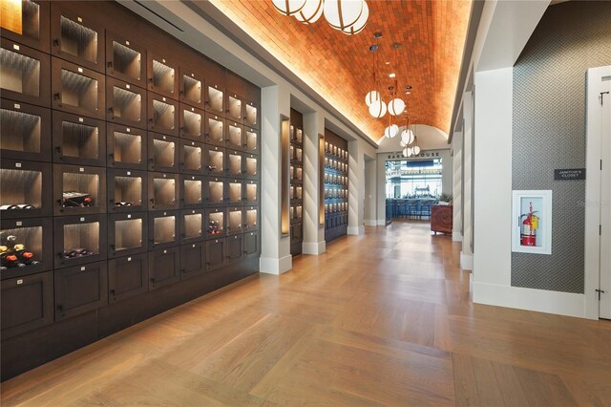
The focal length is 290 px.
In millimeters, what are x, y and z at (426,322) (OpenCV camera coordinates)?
(1314, 1293, 3162)

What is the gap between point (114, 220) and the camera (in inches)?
113

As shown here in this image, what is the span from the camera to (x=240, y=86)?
15.4ft

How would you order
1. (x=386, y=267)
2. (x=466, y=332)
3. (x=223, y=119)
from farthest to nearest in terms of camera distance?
(x=386, y=267)
(x=223, y=119)
(x=466, y=332)

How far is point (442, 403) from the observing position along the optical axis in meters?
1.90

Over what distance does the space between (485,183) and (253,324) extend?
330 cm

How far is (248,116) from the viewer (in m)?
4.88

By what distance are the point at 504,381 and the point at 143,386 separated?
103 inches

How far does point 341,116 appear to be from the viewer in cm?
802

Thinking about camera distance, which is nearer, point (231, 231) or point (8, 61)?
point (8, 61)

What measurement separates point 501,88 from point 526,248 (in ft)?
6.55

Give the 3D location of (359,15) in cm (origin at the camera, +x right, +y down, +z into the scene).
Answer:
(51, -178, 276)

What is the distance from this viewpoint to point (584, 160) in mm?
3270

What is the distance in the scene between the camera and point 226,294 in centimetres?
404

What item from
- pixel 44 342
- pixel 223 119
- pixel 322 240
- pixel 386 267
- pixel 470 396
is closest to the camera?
pixel 470 396

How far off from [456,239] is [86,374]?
28.4 feet

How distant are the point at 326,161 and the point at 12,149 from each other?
6.72m

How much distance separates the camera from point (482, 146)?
373cm

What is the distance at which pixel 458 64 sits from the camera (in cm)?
572

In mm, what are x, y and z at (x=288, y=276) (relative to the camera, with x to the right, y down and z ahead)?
(-286, 1250, 4977)

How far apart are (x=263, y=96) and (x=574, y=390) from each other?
5.22 m

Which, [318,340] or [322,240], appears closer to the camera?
[318,340]

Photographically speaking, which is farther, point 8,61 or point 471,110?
point 471,110
